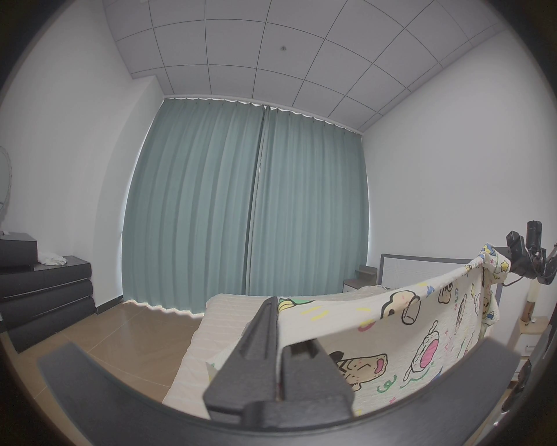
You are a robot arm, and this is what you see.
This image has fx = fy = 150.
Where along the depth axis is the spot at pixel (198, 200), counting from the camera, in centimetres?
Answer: 157.6cm
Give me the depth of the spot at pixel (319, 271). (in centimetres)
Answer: 182.2cm
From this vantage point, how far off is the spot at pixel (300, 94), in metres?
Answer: 1.670m
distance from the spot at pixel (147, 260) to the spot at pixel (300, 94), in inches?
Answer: 113.4in
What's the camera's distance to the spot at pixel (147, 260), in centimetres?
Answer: 138.4cm
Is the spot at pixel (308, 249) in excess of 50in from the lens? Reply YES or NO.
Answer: YES
